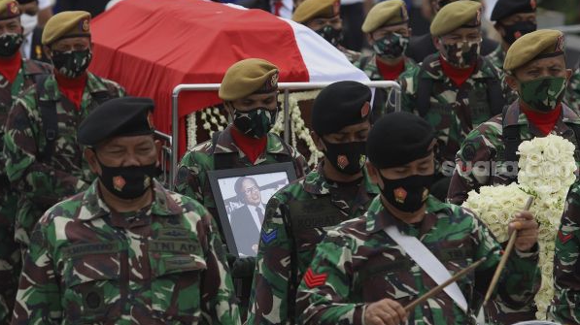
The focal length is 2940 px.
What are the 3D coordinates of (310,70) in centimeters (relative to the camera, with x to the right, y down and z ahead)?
(13, -57, 1807)

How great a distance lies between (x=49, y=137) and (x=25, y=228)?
754mm

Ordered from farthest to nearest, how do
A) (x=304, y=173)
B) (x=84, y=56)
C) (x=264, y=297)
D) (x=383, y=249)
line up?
(x=84, y=56) → (x=304, y=173) → (x=264, y=297) → (x=383, y=249)

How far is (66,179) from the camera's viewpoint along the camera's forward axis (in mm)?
17874

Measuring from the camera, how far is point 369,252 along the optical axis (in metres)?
10.7

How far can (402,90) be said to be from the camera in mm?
18677

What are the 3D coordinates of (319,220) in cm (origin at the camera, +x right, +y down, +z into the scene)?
(13, 25, 1286)

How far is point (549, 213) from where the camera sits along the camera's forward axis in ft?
45.7

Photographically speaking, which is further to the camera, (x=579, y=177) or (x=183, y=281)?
(x=579, y=177)

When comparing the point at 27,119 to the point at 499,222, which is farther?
the point at 27,119

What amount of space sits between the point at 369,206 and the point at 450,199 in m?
3.07

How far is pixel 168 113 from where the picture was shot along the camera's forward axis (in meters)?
17.6

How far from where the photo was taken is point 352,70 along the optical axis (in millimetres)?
18319

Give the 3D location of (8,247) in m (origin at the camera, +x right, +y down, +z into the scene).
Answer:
(-1.85, 0.56, 19.35)

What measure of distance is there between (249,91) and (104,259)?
3.87m

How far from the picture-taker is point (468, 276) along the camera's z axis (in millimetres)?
10649

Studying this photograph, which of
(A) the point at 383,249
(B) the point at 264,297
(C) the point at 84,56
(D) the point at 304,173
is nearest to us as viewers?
(A) the point at 383,249

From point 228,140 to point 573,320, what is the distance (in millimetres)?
3039

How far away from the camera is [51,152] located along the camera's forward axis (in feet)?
58.9

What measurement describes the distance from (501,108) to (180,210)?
24.0 feet

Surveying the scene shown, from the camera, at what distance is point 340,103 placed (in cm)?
1261

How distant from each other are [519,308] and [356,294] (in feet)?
2.86
